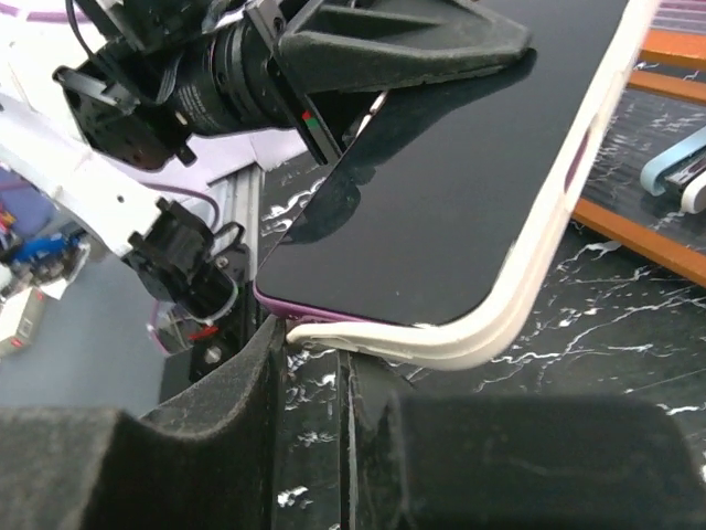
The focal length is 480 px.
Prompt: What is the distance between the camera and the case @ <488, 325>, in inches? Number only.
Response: 3.4

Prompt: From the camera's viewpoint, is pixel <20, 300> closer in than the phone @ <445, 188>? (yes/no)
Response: No

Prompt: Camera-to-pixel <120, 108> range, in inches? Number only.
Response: 10.5

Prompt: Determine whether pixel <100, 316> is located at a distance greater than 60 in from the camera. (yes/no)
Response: No

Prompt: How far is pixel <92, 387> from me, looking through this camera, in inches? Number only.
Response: 23.2

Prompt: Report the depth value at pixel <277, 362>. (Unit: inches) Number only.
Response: 4.9

